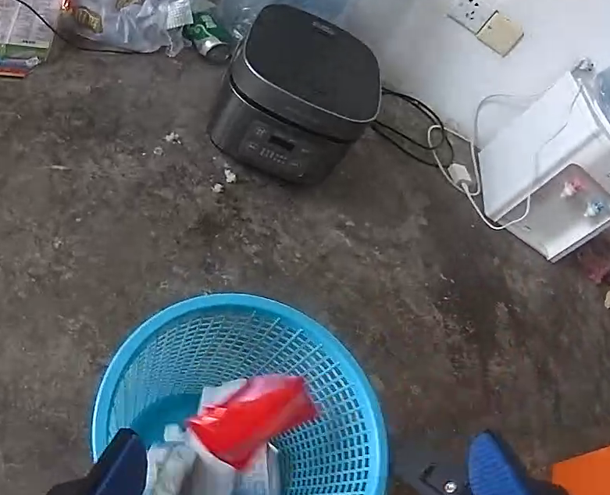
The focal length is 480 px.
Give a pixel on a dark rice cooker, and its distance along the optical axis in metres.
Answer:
[299,90], 0.667 metres

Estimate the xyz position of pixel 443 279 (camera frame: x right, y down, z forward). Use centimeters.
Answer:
(26.6, 5.7, 90.0)

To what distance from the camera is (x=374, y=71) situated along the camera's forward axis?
0.79 meters

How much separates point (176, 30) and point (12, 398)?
71.9cm

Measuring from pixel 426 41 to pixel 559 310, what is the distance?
2.397ft

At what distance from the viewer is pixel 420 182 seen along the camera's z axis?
103.0 centimetres

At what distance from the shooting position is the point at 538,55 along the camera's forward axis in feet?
3.32

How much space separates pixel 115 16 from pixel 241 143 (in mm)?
380

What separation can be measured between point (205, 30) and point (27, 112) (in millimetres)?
393

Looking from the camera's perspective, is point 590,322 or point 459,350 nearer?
point 459,350

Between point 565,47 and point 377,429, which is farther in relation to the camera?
point 565,47

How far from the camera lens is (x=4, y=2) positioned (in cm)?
67.0

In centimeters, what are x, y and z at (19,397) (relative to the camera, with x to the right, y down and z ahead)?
(-33.0, 16.3, 46.5)

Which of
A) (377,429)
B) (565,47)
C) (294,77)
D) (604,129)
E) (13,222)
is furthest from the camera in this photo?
(565,47)

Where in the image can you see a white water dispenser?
[561, 172]

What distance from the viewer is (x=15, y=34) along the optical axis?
2.271ft

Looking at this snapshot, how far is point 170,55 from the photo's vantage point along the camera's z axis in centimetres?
87.7

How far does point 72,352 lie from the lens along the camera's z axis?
524 millimetres

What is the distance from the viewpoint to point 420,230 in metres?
0.94
